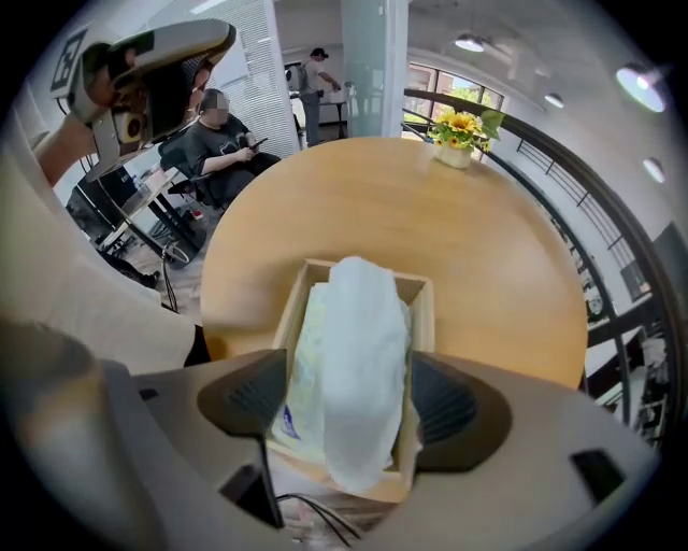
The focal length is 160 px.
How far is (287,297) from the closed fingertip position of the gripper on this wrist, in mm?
124

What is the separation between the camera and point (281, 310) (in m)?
0.198

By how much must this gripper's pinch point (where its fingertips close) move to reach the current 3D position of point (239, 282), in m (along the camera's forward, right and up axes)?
(0.117, -0.155, 0.038)

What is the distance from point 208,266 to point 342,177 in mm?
354

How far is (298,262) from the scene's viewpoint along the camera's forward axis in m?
0.239

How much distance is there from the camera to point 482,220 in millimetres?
274

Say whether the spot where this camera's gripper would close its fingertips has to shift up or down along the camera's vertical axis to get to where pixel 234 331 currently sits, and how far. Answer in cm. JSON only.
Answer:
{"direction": "down", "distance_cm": 2.5}

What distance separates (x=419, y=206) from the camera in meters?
0.297

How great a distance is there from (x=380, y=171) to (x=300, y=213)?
243 mm

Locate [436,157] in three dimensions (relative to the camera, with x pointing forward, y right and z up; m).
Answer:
(0.423, 0.305, 0.379)

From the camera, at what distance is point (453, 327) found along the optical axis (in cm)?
17.5

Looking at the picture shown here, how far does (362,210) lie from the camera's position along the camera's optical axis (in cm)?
29.4

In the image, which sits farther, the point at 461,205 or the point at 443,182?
the point at 443,182

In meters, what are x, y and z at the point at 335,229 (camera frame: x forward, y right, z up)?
(0.270, -0.014, 0.073)

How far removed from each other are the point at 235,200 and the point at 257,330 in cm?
35.0

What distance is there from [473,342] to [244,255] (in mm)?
364

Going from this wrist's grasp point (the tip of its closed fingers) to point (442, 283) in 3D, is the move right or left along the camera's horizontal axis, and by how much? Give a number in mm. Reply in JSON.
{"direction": "right", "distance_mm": 145}

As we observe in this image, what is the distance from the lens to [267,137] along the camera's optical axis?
3.872 ft

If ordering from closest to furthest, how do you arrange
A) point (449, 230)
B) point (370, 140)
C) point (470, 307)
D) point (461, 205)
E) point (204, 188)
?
point (470, 307), point (449, 230), point (461, 205), point (370, 140), point (204, 188)

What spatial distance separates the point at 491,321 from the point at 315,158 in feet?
1.897

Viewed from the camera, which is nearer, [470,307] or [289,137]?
[470,307]

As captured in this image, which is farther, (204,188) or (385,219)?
(204,188)

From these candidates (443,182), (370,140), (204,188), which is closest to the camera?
(443,182)

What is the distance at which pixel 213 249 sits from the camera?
26.6cm

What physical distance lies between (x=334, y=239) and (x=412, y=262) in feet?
0.413

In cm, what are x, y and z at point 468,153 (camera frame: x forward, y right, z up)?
(34.9, 37.3, 36.0)

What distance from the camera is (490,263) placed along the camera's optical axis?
221 millimetres
